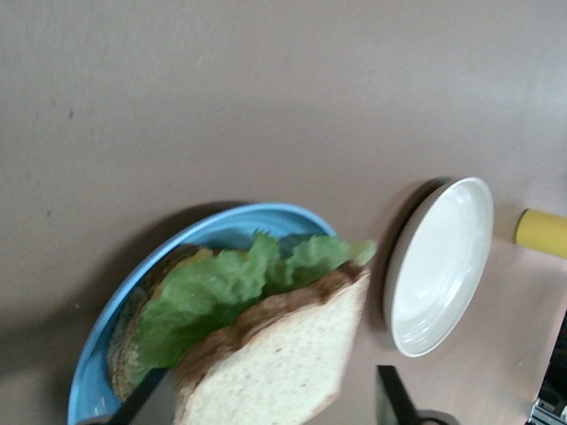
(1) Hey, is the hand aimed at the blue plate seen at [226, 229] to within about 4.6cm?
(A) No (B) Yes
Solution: (A) No
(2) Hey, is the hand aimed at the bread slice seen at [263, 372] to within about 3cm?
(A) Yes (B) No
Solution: (A) Yes
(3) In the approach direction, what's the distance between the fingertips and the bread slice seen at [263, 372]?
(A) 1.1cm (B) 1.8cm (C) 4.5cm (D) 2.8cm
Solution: (D) 2.8cm
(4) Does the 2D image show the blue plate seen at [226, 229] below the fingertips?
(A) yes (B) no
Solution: (B) no
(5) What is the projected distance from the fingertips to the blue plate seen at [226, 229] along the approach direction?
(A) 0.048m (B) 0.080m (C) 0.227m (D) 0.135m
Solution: (B) 0.080m
